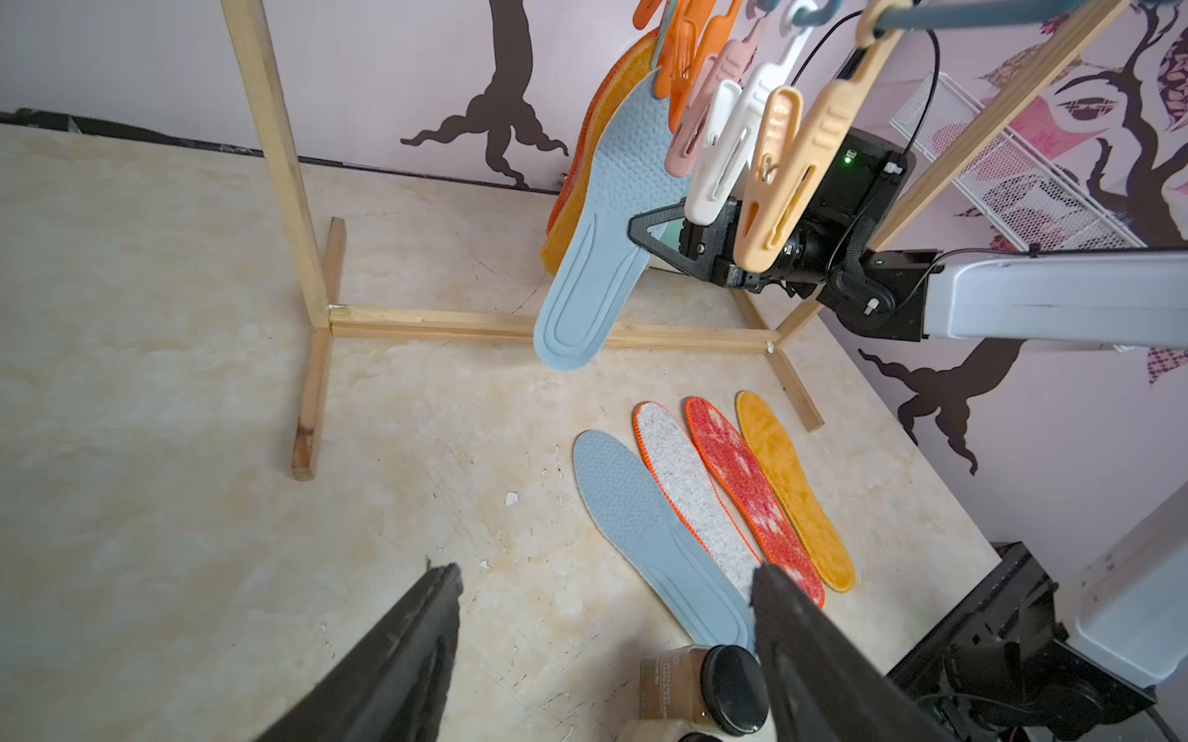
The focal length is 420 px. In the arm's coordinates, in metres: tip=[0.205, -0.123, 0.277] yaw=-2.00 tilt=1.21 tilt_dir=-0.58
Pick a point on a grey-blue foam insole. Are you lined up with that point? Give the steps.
Grey-blue foam insole: pixel (624, 501)
Going straight down, the gripper lands at: (459, 690)
Offset right in the image ≈ 0.130 m
Offset up in the image ≈ 0.143 m
Image right, in the arm's axes = (cos(yaw), sin(yaw)) = (cos(-2.00), sin(-2.00)) = (-0.416, -0.909)
Image up, in the arm's axes = (-sin(yaw), cos(yaw)) = (0.909, -0.416)
Move = offset right × image right + offset up × image up = 0.130 × (-0.416, -0.909) + 0.143 × (0.909, -0.416) = (0.076, -0.178) m
Goal = tip + move = (0.205, -0.123) + (0.076, -0.178) = (0.281, -0.301) m
Distance to move = √(0.076² + (-0.178)²) = 0.194 m
Lined up (within 0.02 m)? 0.194 ≥ 0.02, so no
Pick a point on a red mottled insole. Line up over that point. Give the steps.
Red mottled insole: pixel (727, 457)
Going straight down, the gripper lands at: (459, 690)
Offset right in the image ≈ 0.268 m
Offset up in the image ≈ 0.214 m
Image right, in the arm's axes = (cos(yaw), sin(yaw)) = (cos(-2.00), sin(-2.00)) = (-0.416, -0.909)
Image up, in the arm's axes = (-sin(yaw), cos(yaw)) = (0.909, -0.416)
Move = offset right × image right + offset up × image up = 0.268 × (-0.416, -0.909) + 0.214 × (0.909, -0.416) = (0.083, -0.333) m
Goal = tip + move = (0.205, -0.123) + (0.083, -0.333) = (0.288, -0.456) m
Distance to move = √(0.083² + (-0.333)²) = 0.343 m
Lined up already (within 0.02 m)? 0.343 ≥ 0.02, so no
